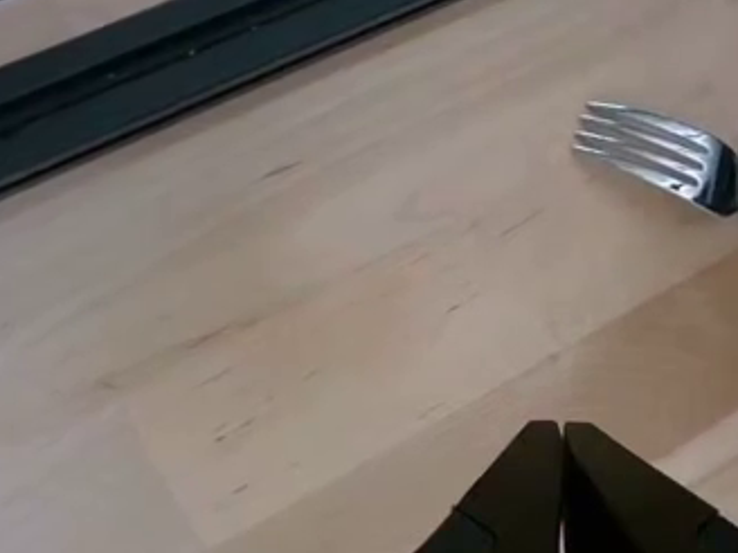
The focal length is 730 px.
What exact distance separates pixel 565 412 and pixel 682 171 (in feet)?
0.263

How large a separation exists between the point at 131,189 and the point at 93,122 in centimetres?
1.8

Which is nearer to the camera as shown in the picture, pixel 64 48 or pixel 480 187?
pixel 64 48

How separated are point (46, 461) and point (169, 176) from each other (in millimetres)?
75

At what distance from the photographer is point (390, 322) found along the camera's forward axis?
0.197 meters

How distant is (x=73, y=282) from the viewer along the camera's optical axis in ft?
0.602

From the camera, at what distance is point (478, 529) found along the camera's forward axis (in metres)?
0.068

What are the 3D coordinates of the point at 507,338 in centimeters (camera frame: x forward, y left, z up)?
(20.2, -3.9, -1.8)

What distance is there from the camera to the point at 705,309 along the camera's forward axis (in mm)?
214

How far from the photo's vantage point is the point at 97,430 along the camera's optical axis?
0.185 meters

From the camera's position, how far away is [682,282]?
21.2 centimetres

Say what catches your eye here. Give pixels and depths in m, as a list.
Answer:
- black frame rail [84,100]: 0.174 m

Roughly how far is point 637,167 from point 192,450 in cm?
14.6

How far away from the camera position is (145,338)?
0.186 metres

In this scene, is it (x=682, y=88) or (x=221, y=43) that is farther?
(x=682, y=88)

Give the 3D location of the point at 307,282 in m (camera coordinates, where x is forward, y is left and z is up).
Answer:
(0.193, 0.015, -0.002)

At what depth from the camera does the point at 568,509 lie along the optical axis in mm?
84
